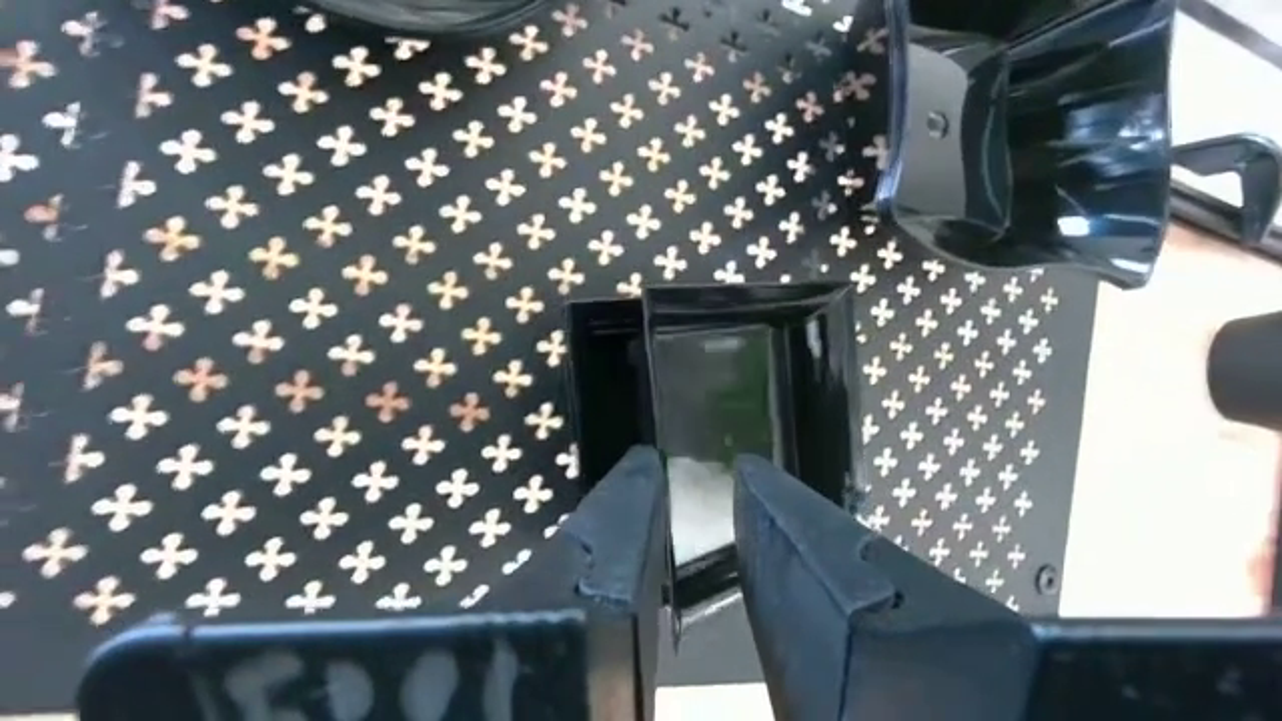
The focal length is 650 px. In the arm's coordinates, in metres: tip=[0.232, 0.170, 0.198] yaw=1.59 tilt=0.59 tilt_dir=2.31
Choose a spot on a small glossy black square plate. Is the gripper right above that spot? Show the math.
Small glossy black square plate: at (706, 433)
Spot straight below the gripper: (617, 458)
Error right in the picture ~ 0.021 m
Error up in the picture ~ 0.005 m
Picture right, in the arm's axes = (cos(yaw), sin(yaw)) = (cos(1.59), sin(1.59)) = (-0.019, 1.000)
Picture up, in the arm's axes = (-sin(yaw), cos(yaw)) = (-1.000, -0.019)
Move = error right * picture right + error up * picture up = 0.021 * (-0.019, 1.000) + 0.005 * (-1.000, -0.019) = (-0.005, 0.021) m
Goal = tip + move = (0.232, 0.170) + (-0.005, 0.021) = (0.227, 0.191) m
Distance to move = sqrt((-0.005)**2 + 0.021**2) = 0.022 m
Lined up (within 0.02 m)? 0.022 >= 0.02, so no
